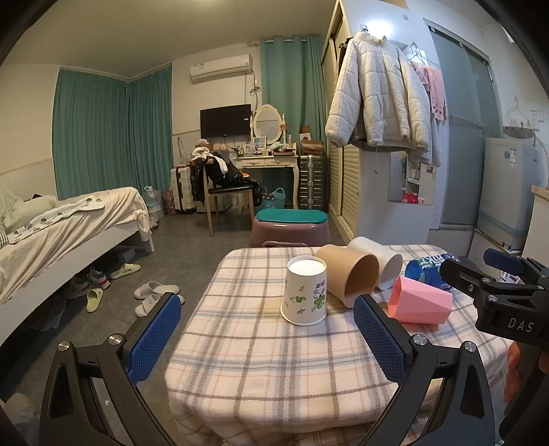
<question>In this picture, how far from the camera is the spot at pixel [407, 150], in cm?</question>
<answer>About 104.3cm</answer>
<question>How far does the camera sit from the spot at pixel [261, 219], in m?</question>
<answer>About 0.882m</answer>
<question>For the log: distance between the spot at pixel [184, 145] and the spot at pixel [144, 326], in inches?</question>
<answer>About 128.7in</answer>
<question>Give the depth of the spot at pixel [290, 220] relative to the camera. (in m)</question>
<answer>About 0.851m</answer>
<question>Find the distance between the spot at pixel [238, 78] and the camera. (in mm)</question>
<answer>About 2335mm</answer>
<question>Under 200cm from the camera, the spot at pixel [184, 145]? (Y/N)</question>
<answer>N</answer>
